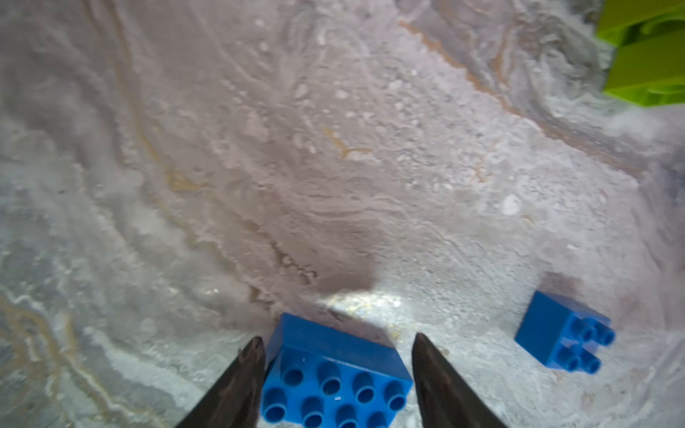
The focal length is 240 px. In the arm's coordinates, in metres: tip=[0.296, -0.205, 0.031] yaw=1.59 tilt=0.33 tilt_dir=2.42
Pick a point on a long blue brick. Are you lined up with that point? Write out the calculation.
Long blue brick: pixel (334, 373)
Spot straight below the gripper: (330, 314)
Gap right in the image ~ -0.003 m
Gap up in the image ~ -0.008 m
Image right, in the arm's axes = (cos(yaw), sin(yaw)) = (cos(1.59), sin(1.59)) = (-0.019, 1.000)
Image up, in the arm's axes = (-sin(yaw), cos(yaw)) = (-1.000, -0.019)
Move = gap right * image right + gap up * image up = -0.003 * (-0.019, 1.000) + (-0.008) * (-1.000, -0.019) = (0.008, -0.003) m
Goal = tip + move = (0.296, -0.205) + (0.008, -0.003) = (0.304, -0.208) m
Distance to move = sqrt(0.008**2 + (-0.003)**2) = 0.009 m
Lined up (within 0.02 m)? 0.009 < 0.02, so yes
